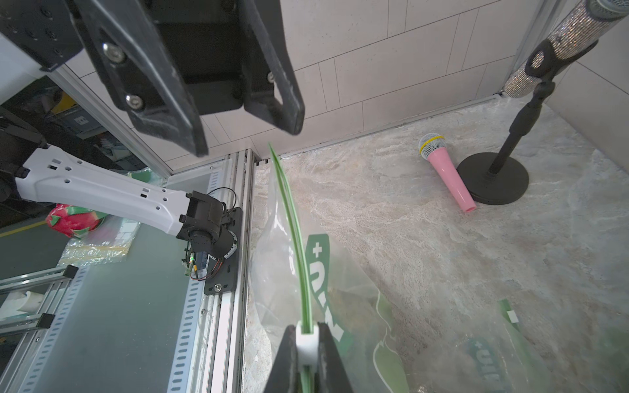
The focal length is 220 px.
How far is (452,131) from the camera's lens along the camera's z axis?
0.529 m

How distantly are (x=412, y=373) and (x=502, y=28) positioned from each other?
27.13 inches

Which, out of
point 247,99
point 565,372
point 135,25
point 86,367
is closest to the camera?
point 135,25

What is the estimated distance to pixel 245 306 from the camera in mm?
456

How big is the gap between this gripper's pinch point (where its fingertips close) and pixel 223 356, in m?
0.400

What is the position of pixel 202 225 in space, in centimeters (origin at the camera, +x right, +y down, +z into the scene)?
(-18.8, 3.0, 40.6)

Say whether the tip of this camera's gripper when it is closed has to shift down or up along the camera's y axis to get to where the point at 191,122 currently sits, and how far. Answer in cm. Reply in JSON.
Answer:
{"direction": "up", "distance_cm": 8.3}

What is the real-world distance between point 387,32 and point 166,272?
734 mm

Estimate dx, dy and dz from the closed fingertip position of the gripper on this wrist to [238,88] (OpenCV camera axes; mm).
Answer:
(-47, -128, 58)

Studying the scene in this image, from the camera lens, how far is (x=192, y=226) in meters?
0.397

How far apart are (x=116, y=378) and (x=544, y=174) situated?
3.004 feet

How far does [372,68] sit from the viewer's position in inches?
21.63

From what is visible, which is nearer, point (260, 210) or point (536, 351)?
point (536, 351)

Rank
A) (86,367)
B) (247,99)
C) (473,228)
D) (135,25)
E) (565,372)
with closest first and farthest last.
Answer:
(135,25) → (247,99) → (565,372) → (473,228) → (86,367)

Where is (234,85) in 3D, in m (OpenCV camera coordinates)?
(-0.048, -0.079, 0.151)

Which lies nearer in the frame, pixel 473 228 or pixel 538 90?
pixel 538 90

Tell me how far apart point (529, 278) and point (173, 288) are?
0.682m

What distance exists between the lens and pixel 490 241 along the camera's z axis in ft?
1.264

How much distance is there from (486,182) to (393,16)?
14.81 inches

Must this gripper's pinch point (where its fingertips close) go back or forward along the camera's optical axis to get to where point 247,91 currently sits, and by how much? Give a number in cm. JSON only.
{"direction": "forward", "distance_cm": 5.1}

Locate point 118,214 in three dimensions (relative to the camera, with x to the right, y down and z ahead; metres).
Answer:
(-0.299, 0.009, 0.354)

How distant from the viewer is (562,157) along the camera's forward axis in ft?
1.400

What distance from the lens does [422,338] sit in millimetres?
341

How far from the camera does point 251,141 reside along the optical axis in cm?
68.6

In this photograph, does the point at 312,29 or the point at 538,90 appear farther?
the point at 312,29

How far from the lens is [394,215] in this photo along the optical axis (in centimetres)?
45.8

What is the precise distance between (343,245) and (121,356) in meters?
0.512
